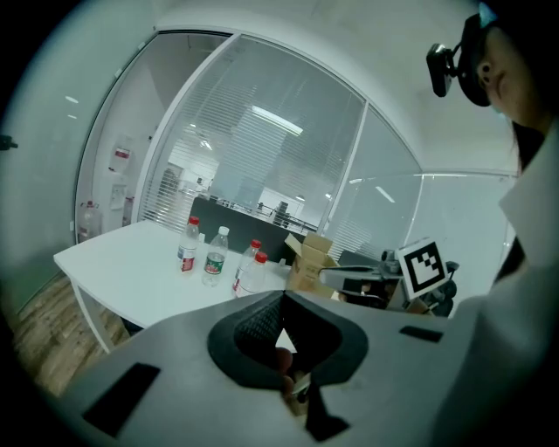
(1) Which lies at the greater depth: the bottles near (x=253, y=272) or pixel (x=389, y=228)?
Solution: Pixel (x=389, y=228)
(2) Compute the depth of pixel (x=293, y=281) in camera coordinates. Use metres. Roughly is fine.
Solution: Approx. 0.52 metres
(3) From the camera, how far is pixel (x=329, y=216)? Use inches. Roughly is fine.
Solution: Approx. 37 inches
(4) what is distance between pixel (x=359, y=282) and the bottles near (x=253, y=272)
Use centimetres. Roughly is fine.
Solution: Approx. 25 centimetres
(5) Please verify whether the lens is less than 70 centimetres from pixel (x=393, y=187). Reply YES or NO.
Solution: NO
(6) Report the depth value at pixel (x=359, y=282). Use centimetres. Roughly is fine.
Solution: Approx. 17 centimetres
